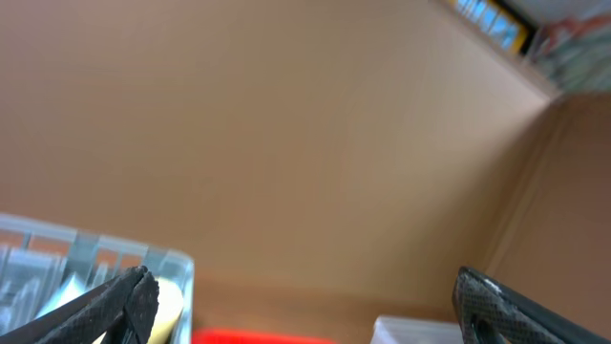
[request] How far is the point at (26, 259) located from the point at (519, 314)? I need it in cm.
[reply] I'd say 55.2 cm.
[request] Which of the point at (447, 311) and the point at (550, 316) is at the front, depth-wise?
[reply] The point at (550, 316), it seems.
[request] How far is it from the point at (331, 186) over to the point at (580, 296)? I need it in cm.
[reply] Close to 70.1 cm.
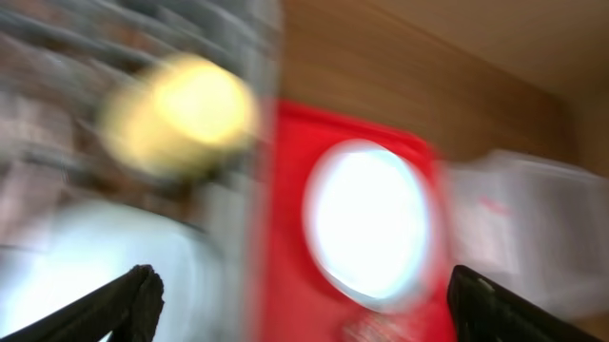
[request] How far is the point at (80, 114) located from the point at (146, 326)? I need it in cm.
[reply] I'd say 22.1 cm.
[request] Which of the point at (216, 99) and the point at (416, 267) is at the front, depth-wise?
[reply] The point at (216, 99), it seems.
[request] How far is it from the point at (198, 48) over to the point at (416, 267)? I need it in cm.
[reply] Close to 35.0 cm.
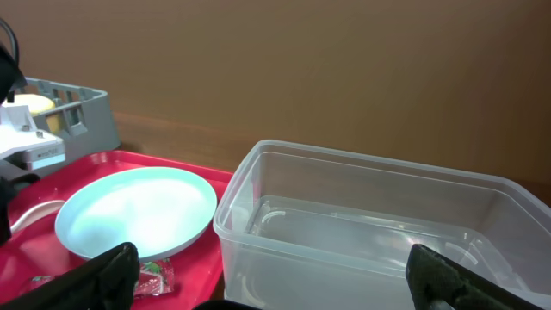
[request] How far is the point at (86, 285) located from the point at (70, 120)? I need it in cm.
[reply] I'd say 45.5 cm.
[request] Which of the point at (314, 117) and the point at (86, 285) is at the front, depth-wise?
[reply] The point at (86, 285), it seems.
[request] How far is it from the point at (215, 269) over to the point at (314, 117)? I need it in cm.
[reply] Close to 39.3 cm.
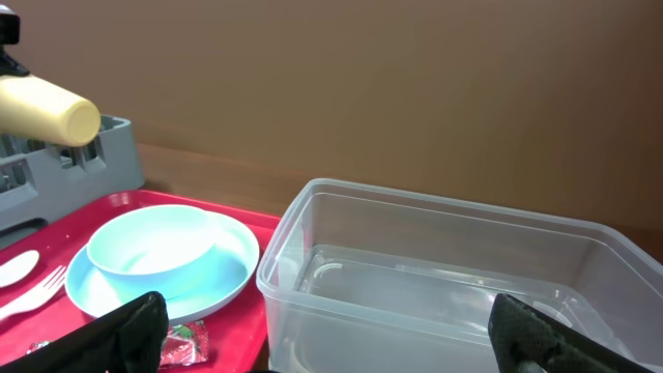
[request] How far is the point at (494, 134) located from the point at (157, 252)? I need it in cm.
[reply] I'd say 52.6 cm.
[request] Which of the point at (494, 134) and the point at (80, 56) is at the front, depth-wise?
[reply] The point at (494, 134), it seems.
[request] How far is it from the point at (652, 91) over to the point at (83, 211)? I need it in cm.
[reply] Close to 80.2 cm.
